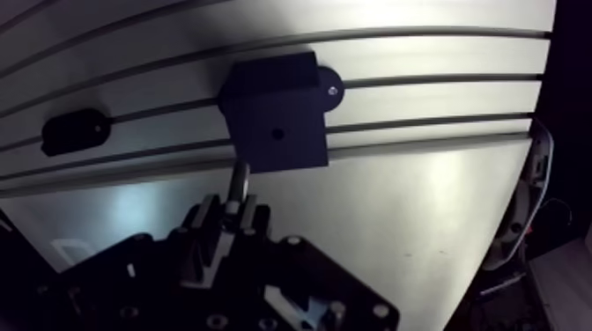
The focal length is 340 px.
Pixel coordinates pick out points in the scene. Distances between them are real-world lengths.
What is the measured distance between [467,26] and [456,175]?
0.18 m

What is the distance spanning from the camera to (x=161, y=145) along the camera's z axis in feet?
1.16

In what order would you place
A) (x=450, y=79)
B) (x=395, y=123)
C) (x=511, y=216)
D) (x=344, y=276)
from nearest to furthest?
(x=344, y=276)
(x=450, y=79)
(x=395, y=123)
(x=511, y=216)

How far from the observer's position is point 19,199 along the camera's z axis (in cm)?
40.0

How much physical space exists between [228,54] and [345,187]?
0.642ft

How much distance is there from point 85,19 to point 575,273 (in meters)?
3.08

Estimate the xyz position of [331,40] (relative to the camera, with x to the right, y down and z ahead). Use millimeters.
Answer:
(34, -117, 277)

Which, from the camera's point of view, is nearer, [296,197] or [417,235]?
[296,197]

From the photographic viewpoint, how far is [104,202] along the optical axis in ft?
1.31

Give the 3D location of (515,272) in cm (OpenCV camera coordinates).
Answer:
(128.3, 56.2, 157.2)

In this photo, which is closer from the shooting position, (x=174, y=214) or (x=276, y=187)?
(x=276, y=187)

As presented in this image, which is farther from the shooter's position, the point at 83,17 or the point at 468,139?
the point at 468,139

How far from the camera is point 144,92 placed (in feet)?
1.01

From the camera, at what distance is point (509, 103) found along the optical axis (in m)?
0.31

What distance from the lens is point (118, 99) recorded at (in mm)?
313

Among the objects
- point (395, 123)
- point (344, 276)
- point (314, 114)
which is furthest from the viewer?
point (395, 123)

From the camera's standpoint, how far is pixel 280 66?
0.880 ft

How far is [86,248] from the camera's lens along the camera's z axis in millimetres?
478

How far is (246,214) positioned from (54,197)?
0.40 metres

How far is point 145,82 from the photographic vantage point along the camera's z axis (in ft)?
0.99

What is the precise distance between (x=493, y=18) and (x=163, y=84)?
0.32 m

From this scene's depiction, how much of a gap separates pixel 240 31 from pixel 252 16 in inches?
0.69

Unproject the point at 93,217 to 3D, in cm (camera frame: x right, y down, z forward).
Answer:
(-28.7, 6.2, 42.4)
